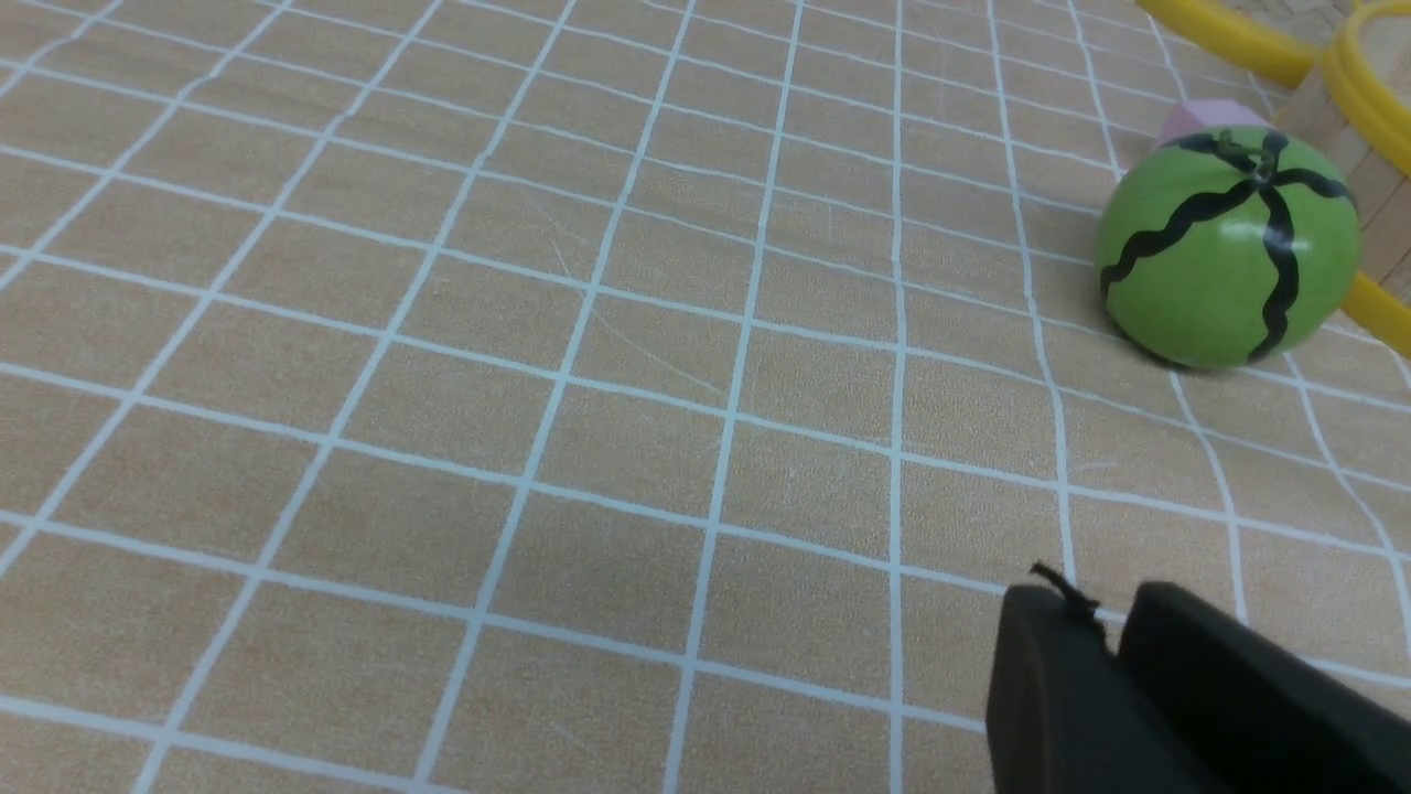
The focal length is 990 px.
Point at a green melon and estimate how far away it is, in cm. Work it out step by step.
Position in the image: (1230, 249)
Opposite edges: (1143, 161), (1310, 335)
Size in pixels = √((1310 − 1143)² + (335 − 161)²) = 241 px
Actual size ≈ 7.3 cm
Distance from the camera = focal length × actual size ÷ size in pixels = 990 × 7.3 ÷ 241 = 30.0 cm
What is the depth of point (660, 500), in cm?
25.1
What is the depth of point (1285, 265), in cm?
28.7
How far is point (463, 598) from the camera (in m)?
0.221
